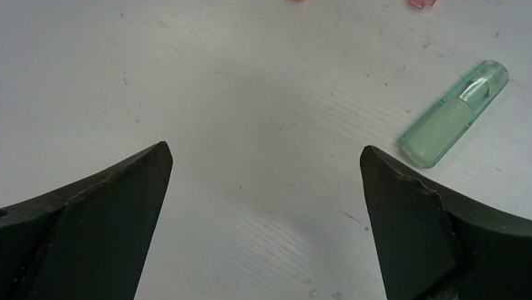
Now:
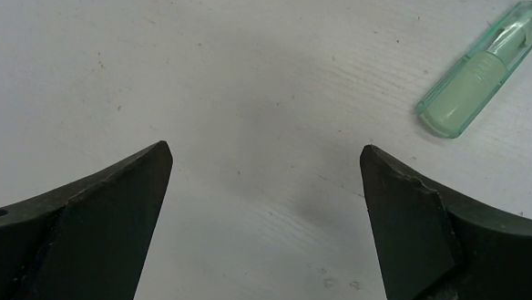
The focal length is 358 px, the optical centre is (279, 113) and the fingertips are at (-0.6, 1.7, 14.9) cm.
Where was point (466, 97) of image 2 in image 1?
[440, 134]
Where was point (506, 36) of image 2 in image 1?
[474, 88]
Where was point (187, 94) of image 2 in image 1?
[200, 114]
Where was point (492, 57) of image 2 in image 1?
[462, 103]
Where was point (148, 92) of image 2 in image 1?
[164, 109]
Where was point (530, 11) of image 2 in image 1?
[493, 69]
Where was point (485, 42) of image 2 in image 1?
[457, 90]
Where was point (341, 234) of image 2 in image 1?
[327, 249]
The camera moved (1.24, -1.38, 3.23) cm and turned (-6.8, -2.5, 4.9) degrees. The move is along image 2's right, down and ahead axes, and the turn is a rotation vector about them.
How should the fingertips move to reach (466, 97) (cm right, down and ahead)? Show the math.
Same point in image 1: (440, 134)
Lens distortion: small
Without the rotation = (440, 134) rotated by (6.8, 2.5, -4.9) degrees = (459, 77)
Disparity in y = 77 - 97 = -20 px
Pixels from centre = 77 - 113 = -36 px
Depth = (focal length × move down - pixels from centre × move ahead) / disparity = (358 × (-1.38) - (-36) × 3.23) / (-20) = (-494.04 - (-116.28)) / (-20) = -377.76 / (-20) = 18.9 cm
Right of the camera = (x - centre x) × depth / focal length = (466 - 279) × 18.9 / 358 = 9.9 cm
Down from the camera = (y - centre y) × depth / focal length = (97 - 113) × 18.9 / 358 = -0.8 cm
Offset = (right, down, depth) - fingertips = (9.9, -0.8, 18.9) - (-0.6, 1.7, 14.9) = (10.5, -2.5, 4.0) cm
If I closed now, would that point be between the fingertips? no
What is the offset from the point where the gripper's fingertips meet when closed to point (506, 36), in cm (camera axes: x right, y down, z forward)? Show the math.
Same point in image 1: (474, 88)
Lens distortion: small, but there's too little parallax to triangulate reliably
Depth by eye ≈ 18.6 cm
Right of the camera ≈ 12.0 cm
Down from the camera ≈ -4.1 cm
Offset = (right, down, depth) - fingertips = (12.0, -4.1, 18.6) - (-0.6, 1.7, 14.9) = (12.6, -5.8, 3.7) cm
If I closed now, would that point be between the fingertips? no
